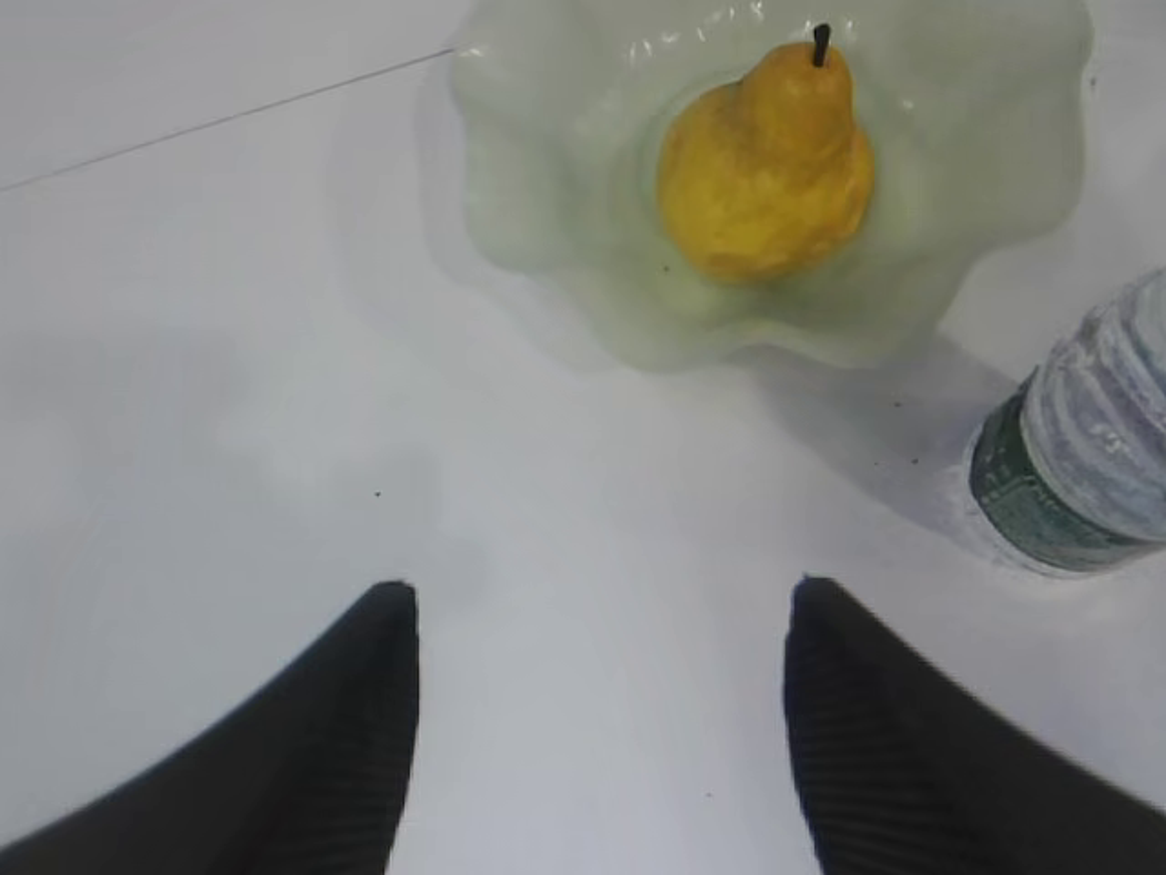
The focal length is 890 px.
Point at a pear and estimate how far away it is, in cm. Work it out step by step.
Position in the image: (766, 164)
Edge pixels: (658, 195), (865, 138)
Span in pixels = sqrt((865 - 658)**2 + (195 - 138)**2) = 215 px
Actual span ~ 7.1 cm
Distance = focal length * actual span / span in pixels = 890 * 7.1 / 215 = 29.4 cm
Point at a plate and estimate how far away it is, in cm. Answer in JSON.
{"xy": [549, 183], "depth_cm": 34.8}
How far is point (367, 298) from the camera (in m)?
0.369
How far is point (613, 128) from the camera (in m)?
0.371
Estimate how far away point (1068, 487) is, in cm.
21.8
